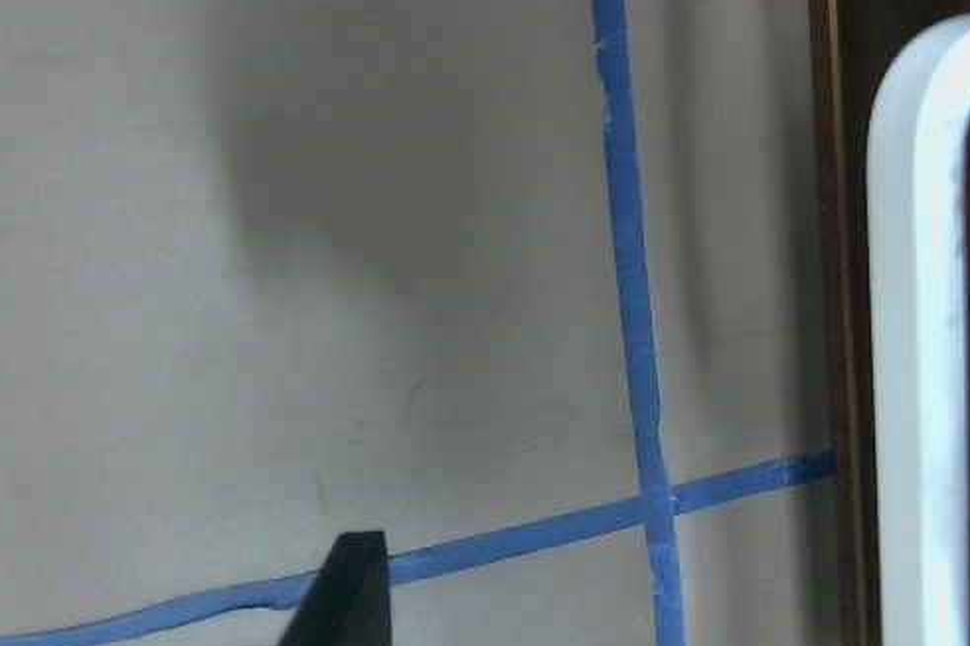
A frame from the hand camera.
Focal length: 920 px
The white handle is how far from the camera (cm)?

14.4 centimeters.

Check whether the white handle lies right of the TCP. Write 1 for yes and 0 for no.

1

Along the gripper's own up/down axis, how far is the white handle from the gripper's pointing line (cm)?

Up: 8.2 centimeters.

